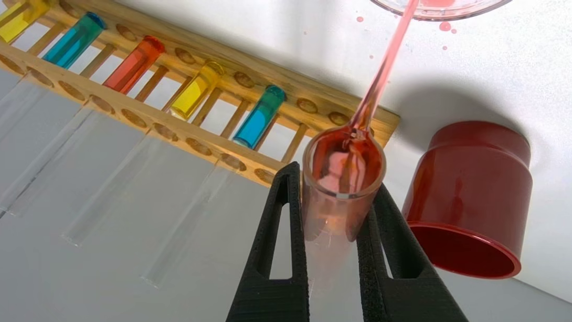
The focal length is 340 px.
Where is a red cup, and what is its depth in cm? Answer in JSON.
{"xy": [468, 197], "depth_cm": 20.7}
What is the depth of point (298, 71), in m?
0.27
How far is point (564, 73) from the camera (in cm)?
18.3
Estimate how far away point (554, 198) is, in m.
0.28
